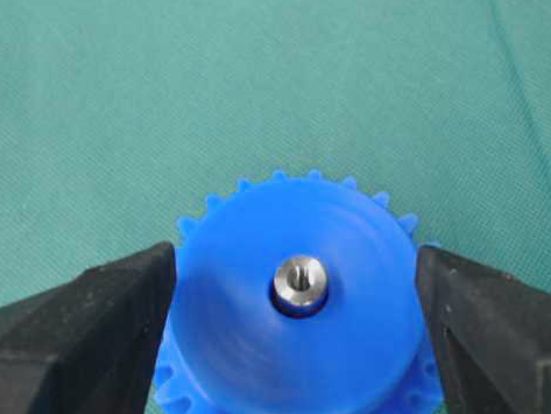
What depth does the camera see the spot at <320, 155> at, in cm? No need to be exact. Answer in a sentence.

Looking through the camera, the spot at <320, 155> is about 24 centimeters away.

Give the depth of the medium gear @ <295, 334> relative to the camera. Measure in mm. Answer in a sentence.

The medium gear @ <295, 334> appears at a camera distance of 167 millimeters.

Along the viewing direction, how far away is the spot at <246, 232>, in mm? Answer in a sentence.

Measured from the camera, the spot at <246, 232> is 179 millimeters away.

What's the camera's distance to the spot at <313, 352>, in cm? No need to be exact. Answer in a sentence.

In camera coordinates, the spot at <313, 352> has a depth of 16 centimeters.

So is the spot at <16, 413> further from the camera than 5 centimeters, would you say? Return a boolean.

true

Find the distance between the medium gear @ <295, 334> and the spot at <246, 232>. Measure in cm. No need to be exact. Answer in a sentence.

A string stretched from the medium gear @ <295, 334> to the spot at <246, 232> would measure 3 centimeters.

